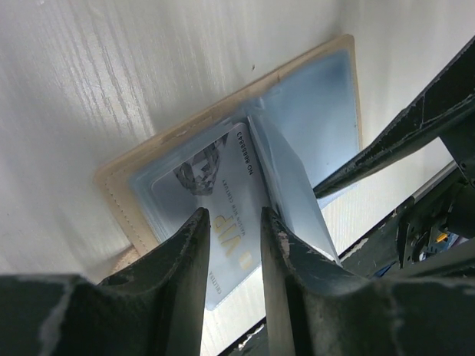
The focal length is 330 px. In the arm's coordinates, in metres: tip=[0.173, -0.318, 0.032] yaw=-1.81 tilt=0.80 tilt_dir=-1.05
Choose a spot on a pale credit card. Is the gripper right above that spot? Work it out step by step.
Pale credit card: pixel (216, 182)
Spot straight below the gripper: (215, 202)
Gap right in the picture ~ 0.001 m
Gap up in the picture ~ 0.010 m
Picture right, in the arm's axes = (cos(yaw), sin(yaw)) = (cos(-1.81), sin(-1.81)) = (-0.237, -0.972)
Picture up, in the arm's axes = (-sin(yaw), cos(yaw)) = (0.972, -0.237)
Move = gap right * picture right + gap up * picture up = 0.001 * (-0.237, -0.972) + 0.010 * (0.972, -0.237) = (0.009, -0.003) m
New position = tip + move = (0.173, -0.318) + (0.009, -0.003) = (0.182, -0.321) m
Length of the move = sqrt(0.009**2 + (-0.003)**2) = 0.009 m
Lined up (within 0.02 m)? 0.009 < 0.02, so yes
